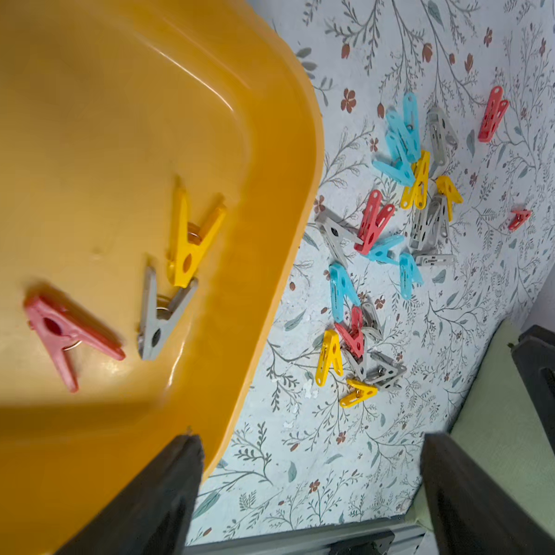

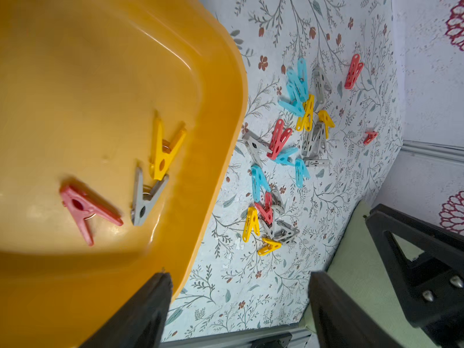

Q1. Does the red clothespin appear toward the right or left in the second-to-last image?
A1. right

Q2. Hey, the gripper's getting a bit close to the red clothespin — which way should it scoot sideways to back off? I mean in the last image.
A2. left

